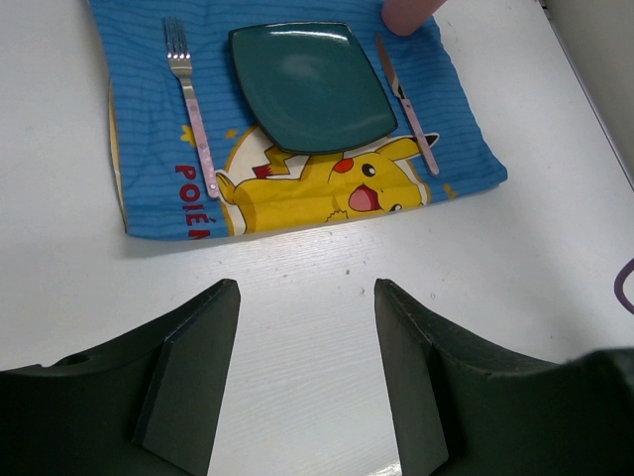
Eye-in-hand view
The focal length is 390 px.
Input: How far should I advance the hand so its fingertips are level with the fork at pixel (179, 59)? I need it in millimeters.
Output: About 340 mm
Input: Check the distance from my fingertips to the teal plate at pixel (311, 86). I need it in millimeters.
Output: About 377 mm
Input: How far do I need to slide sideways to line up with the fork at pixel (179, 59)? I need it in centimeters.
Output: Left 14.6 cm
